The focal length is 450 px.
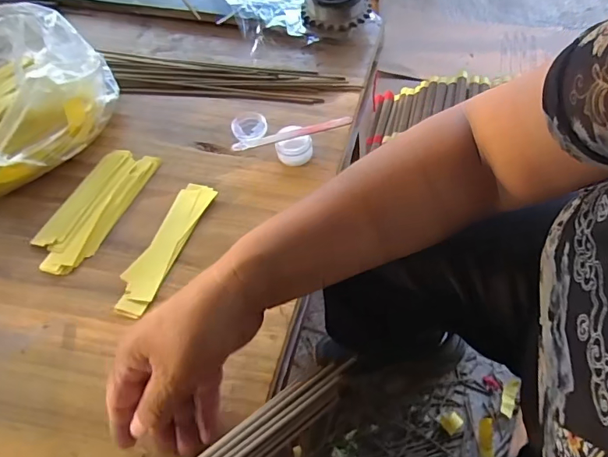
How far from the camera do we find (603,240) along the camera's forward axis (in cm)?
21.0

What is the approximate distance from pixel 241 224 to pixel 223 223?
1.7 cm

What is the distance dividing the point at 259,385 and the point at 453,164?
0.214 meters

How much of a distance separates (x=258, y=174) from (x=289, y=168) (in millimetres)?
32

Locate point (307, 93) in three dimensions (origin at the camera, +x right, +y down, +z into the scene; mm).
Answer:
(7, -158, 517)

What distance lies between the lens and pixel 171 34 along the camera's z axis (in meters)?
0.608

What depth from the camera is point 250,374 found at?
35.3cm

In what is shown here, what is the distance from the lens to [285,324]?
14.51 inches

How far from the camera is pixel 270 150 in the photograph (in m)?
0.470

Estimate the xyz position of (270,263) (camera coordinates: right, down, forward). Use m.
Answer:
(-0.019, 0.021, 0.282)

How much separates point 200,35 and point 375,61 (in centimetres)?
23.5

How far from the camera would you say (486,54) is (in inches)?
44.47

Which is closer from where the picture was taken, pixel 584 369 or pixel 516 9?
pixel 584 369

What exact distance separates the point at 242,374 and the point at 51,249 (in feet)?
0.709

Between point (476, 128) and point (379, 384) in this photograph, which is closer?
point (476, 128)

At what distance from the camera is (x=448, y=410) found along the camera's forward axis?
706 millimetres

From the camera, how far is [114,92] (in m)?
0.527

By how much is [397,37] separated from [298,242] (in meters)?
1.074

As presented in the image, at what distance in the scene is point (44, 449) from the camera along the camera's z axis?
345 mm

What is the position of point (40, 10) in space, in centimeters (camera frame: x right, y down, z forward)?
(-27.4, -23.3, 50.4)

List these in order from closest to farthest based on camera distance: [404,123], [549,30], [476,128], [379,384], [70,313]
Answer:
1. [476,128]
2. [70,313]
3. [379,384]
4. [404,123]
5. [549,30]

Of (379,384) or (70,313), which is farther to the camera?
(379,384)

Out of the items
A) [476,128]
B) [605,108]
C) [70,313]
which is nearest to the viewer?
[605,108]
